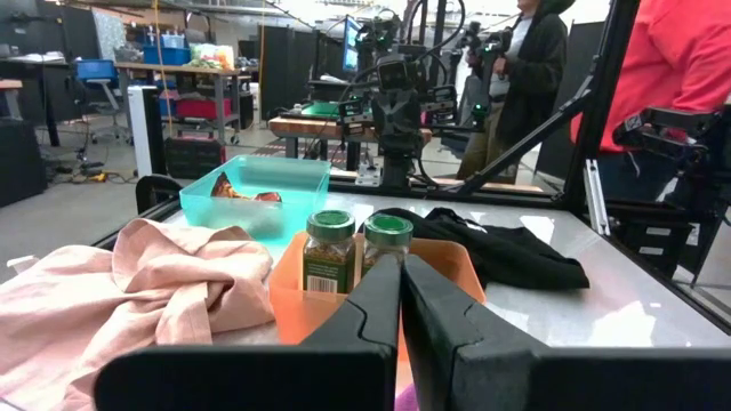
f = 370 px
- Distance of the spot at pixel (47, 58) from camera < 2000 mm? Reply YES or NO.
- NO.
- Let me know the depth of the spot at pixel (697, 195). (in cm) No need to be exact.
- Somewhere near 74 cm.
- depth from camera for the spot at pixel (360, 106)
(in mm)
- Somewhere near 608 mm.
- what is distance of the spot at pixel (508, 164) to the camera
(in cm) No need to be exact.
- The depth is 75 cm.
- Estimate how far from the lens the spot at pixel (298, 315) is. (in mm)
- The spot at pixel (298, 315) sits about 315 mm away.
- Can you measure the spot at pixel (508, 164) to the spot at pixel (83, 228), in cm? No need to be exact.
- About 277 cm apart.
